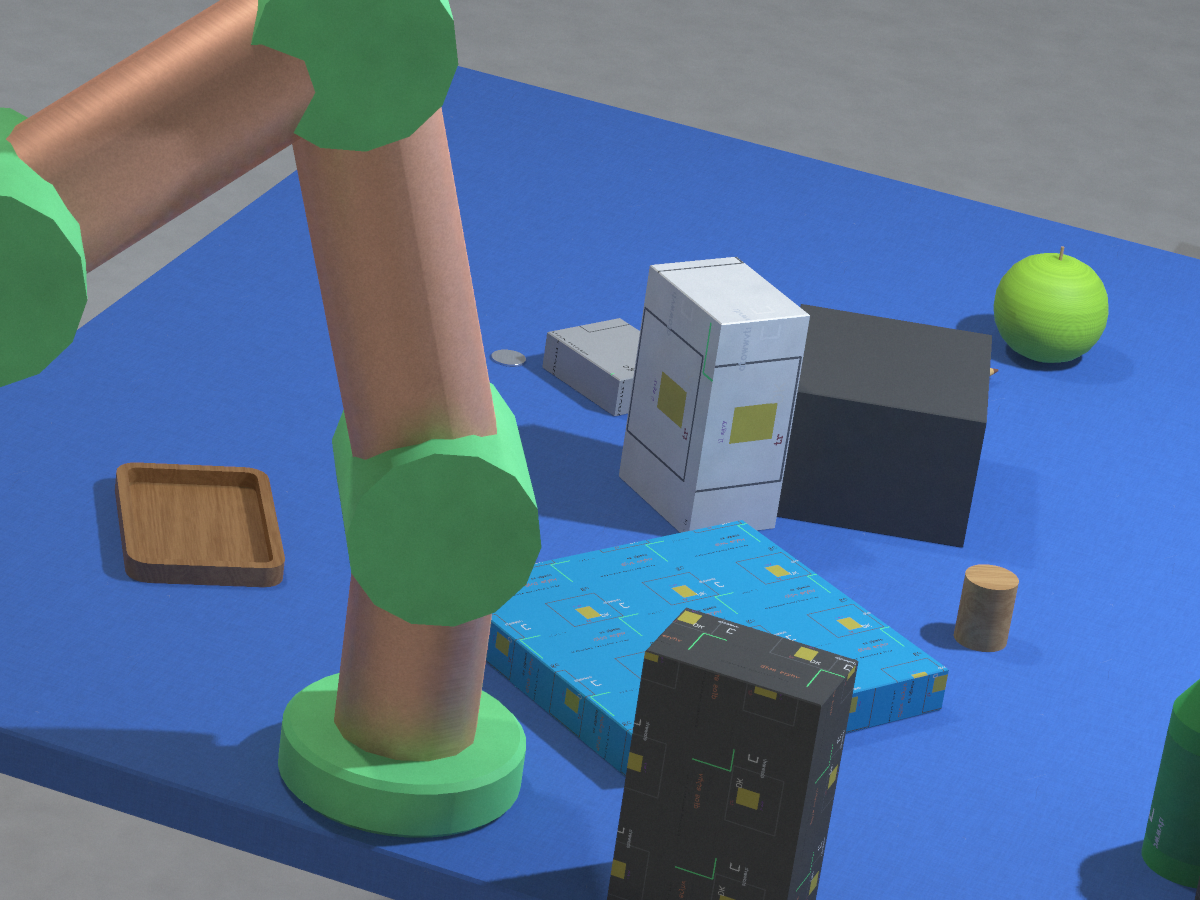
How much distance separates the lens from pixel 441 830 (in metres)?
2.350

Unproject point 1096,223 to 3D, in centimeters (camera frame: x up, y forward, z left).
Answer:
(28.7, 528.0, -63.0)

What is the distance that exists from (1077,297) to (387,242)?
0.935 meters

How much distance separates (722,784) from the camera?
2257 mm

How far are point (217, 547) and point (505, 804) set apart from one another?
34.4cm

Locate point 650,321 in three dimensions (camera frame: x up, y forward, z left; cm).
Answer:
(8.5, 274.4, -3.3)

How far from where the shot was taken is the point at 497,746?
7.828ft

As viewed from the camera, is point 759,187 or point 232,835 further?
point 759,187

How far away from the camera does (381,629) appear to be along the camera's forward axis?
2.327 m

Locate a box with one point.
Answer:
(713, 394)

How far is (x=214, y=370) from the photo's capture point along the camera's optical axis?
287.2cm

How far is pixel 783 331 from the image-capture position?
2692mm

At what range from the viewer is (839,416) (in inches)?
108.04

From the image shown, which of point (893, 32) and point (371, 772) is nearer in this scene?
point (371, 772)

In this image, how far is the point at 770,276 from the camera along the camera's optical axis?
315.0 cm

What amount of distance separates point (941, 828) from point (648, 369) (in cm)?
45.1

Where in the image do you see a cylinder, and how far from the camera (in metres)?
(986, 608), 2.631 metres

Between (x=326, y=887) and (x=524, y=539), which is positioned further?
(x=326, y=887)

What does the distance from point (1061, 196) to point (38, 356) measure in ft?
11.130
